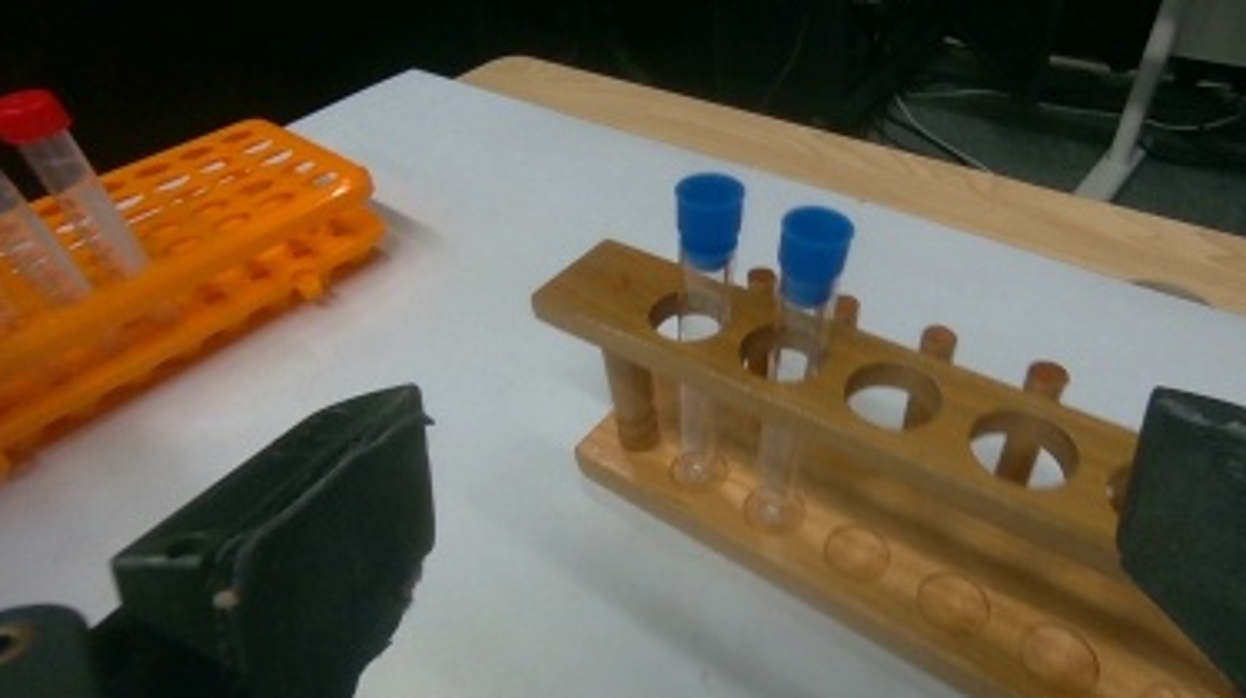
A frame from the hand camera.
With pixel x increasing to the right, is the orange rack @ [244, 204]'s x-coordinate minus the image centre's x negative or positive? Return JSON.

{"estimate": "negative"}

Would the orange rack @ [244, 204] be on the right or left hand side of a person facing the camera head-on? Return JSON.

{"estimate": "right"}

